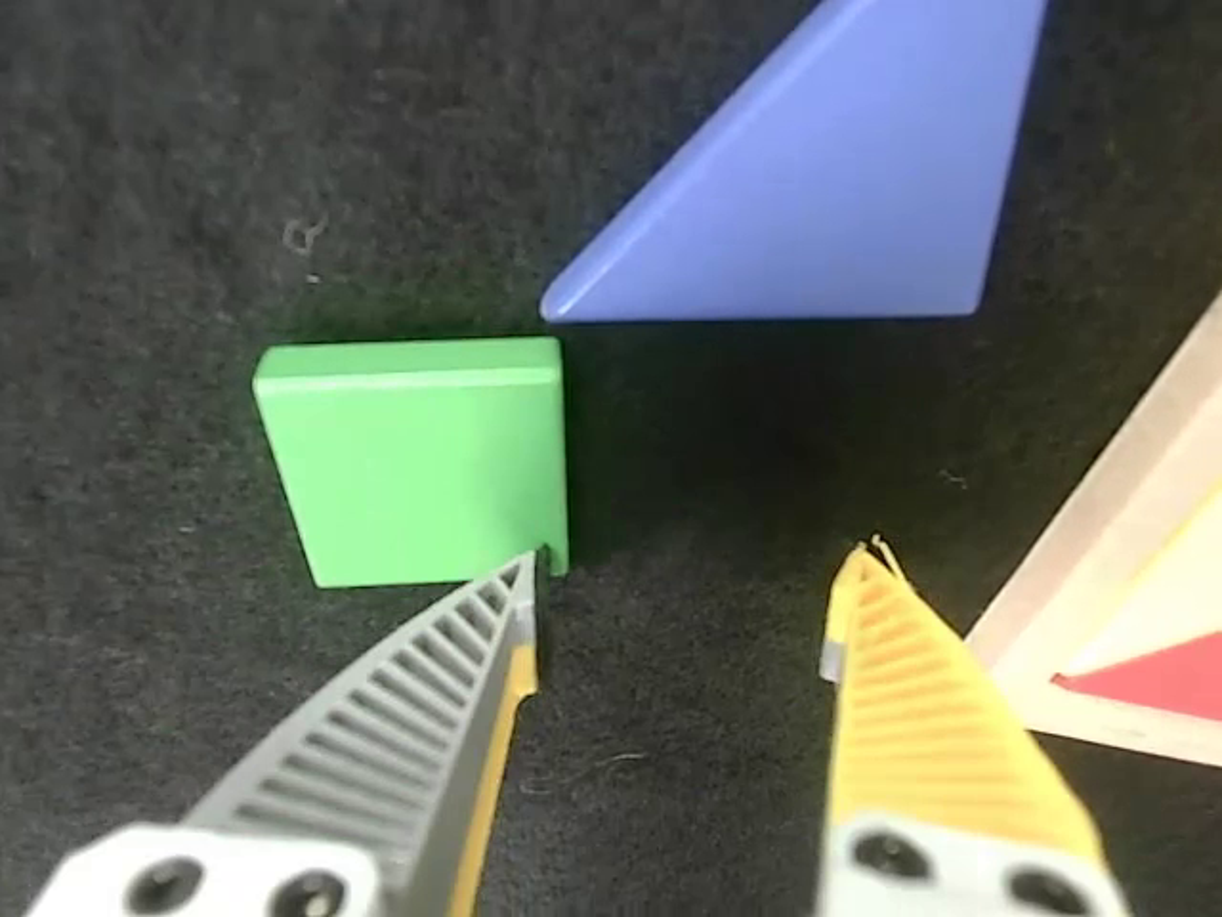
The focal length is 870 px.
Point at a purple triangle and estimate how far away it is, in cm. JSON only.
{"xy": [842, 170], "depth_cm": 8.7}
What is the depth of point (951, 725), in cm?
8.6
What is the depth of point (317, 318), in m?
0.10
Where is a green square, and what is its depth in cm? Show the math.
Pixel: (411, 461)
Edge pixels: (278, 467), (564, 457)
Apparent size = sqrt((564 - 278)^2 + (467 - 457)^2) = 286 px
Physical size ≈ 3.6 cm
Depth = focal length * physical size / apparent size = 870 * 3.6 / 286 = 11.0 cm
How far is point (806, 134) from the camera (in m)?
0.09
